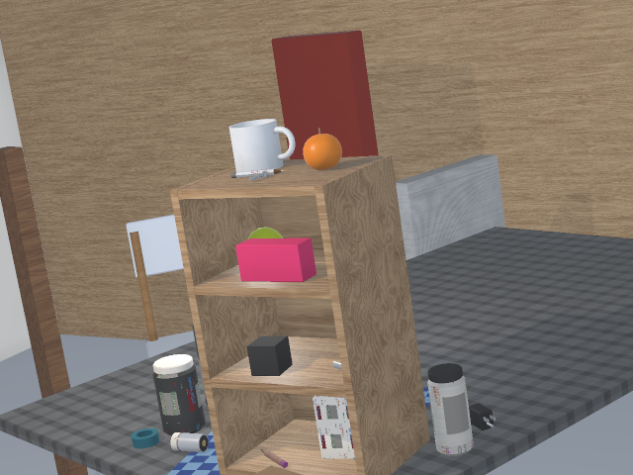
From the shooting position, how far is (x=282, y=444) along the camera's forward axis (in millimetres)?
2147

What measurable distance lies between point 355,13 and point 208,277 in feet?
8.707

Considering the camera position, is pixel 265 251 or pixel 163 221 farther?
pixel 163 221

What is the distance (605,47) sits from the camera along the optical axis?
158.69 inches

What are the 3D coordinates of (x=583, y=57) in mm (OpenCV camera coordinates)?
(892, -601, 4084)

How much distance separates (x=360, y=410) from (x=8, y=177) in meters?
1.849

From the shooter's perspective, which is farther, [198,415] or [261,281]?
[198,415]

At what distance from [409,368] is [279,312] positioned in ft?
0.947

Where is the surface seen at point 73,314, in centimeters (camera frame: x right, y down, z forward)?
(-115.5, 36.5, 580.3)

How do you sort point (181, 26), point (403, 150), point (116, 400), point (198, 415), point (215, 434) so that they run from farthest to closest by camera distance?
point (181, 26) > point (403, 150) > point (116, 400) > point (198, 415) > point (215, 434)

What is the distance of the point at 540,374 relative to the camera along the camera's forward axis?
234.3 centimetres

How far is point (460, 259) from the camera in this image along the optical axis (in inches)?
128.57

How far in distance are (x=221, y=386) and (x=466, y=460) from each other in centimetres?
42.4

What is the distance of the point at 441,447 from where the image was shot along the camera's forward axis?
203.3 centimetres

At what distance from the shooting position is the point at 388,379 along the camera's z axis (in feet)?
6.521

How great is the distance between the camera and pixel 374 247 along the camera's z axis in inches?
76.81

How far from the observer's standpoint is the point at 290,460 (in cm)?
207.4
